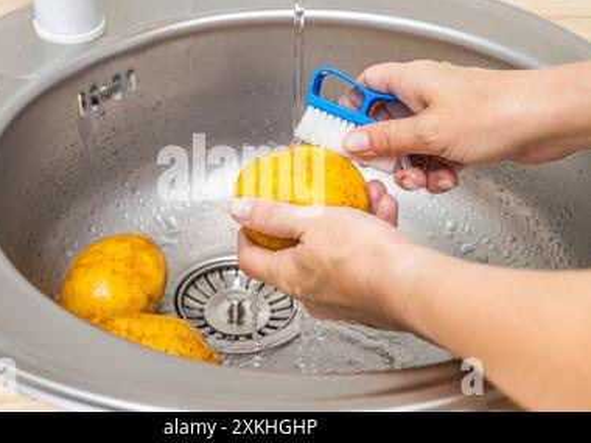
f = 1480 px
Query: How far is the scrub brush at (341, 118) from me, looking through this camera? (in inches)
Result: Around 44.3 inches
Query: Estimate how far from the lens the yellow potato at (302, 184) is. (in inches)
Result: Around 40.2 inches
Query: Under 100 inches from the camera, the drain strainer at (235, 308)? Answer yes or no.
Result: Yes
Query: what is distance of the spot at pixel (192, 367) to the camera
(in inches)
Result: Around 37.7 inches
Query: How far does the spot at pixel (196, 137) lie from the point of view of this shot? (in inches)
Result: Around 52.9 inches
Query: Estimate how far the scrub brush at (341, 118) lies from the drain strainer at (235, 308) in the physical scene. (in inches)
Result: Around 8.8 inches
